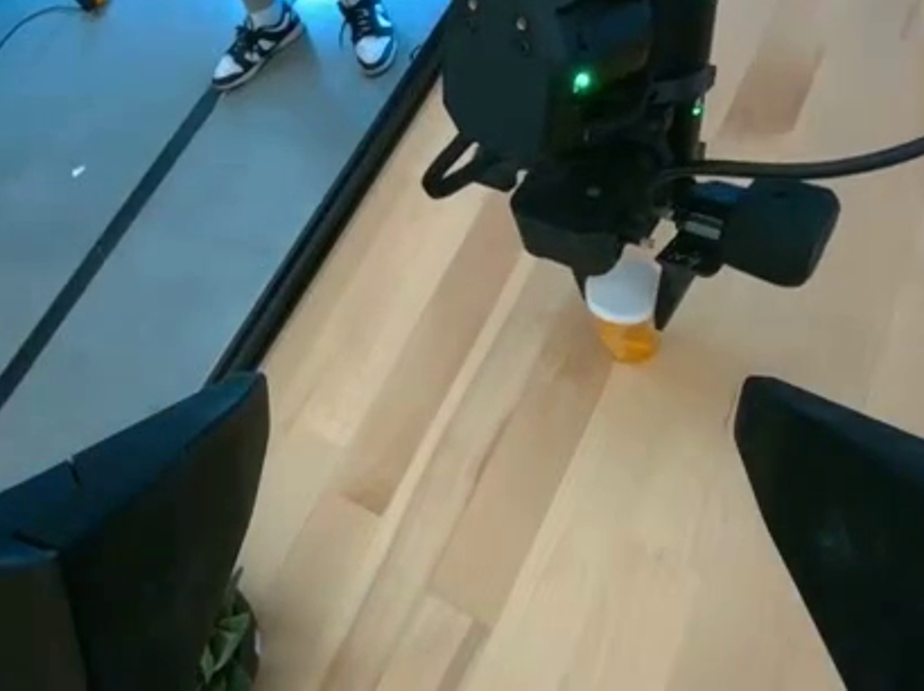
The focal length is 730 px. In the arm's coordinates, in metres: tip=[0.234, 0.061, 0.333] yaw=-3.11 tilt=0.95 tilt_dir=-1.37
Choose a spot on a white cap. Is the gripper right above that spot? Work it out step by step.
White cap: pixel (624, 312)
Where the gripper would land: (610, 667)
Gap right in the picture: about 0.035 m
Gap up in the picture: about 0.174 m
Picture right, in the arm's axes = (cos(yaw), sin(yaw)) = (cos(-3.11), sin(-3.11)) = (-1.000, -0.032)
Picture up, in the arm's axes = (-sin(yaw), cos(yaw)) = (0.032, -1.000)
Move = gap right * picture right + gap up * picture up = 0.035 * (-1.000, -0.032) + 0.174 * (0.032, -1.000) = (-0.029, -0.175) m
New position = tip + move = (0.234, 0.061) + (-0.029, -0.175) = (0.205, -0.114) m
Length of the move = sqrt((-0.029)^2 + (-0.175)^2) = 0.177 m
Lined up (within 0.02 m)? 0.177 >= 0.02, so no
